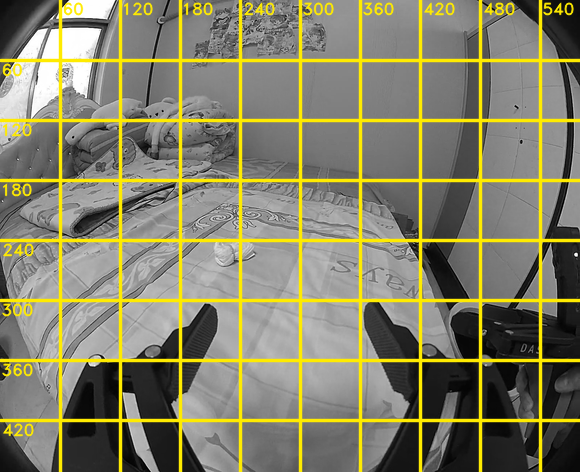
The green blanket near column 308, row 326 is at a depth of 307 mm.
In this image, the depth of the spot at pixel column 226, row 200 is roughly 756 mm.
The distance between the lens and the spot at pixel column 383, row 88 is 1251 mm.
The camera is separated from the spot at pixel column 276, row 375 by 229 mm.
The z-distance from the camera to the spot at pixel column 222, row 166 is 1369 mm.
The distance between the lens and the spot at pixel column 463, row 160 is 1185 mm.
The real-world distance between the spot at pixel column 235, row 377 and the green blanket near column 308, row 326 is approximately 131 mm.
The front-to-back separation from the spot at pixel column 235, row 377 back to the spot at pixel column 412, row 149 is 1197 mm.
